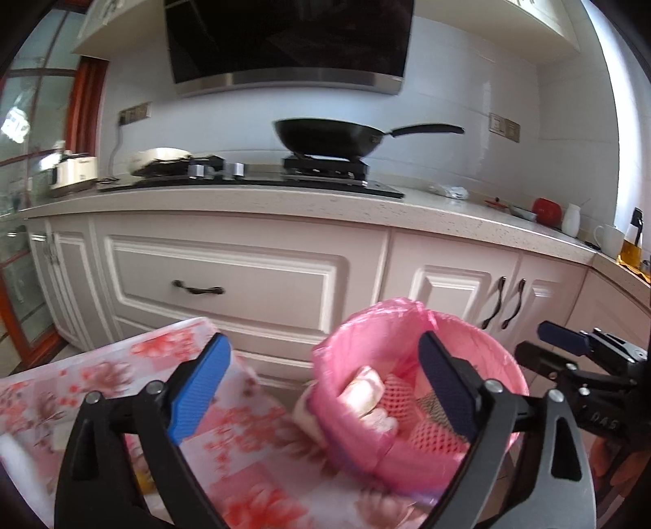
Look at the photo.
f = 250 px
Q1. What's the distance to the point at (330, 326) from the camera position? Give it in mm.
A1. 501 millimeters

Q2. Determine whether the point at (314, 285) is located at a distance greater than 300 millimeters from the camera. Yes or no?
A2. Yes

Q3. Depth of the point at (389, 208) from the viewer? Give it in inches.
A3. 14.5 inches

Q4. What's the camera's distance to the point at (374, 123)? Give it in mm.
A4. 825 millimeters

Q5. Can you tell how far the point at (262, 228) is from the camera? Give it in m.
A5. 0.425 meters

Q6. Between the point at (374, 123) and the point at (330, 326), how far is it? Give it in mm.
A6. 760 millimeters

